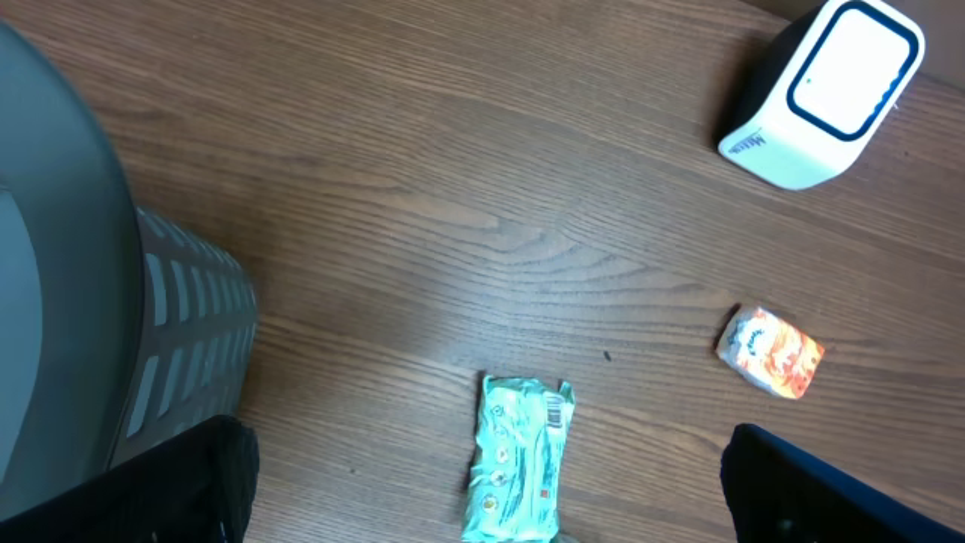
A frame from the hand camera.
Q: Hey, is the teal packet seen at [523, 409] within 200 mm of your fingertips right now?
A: no
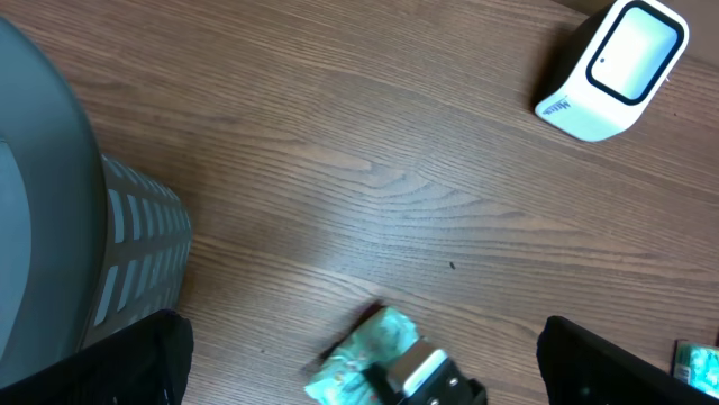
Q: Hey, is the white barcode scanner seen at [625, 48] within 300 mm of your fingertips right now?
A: no
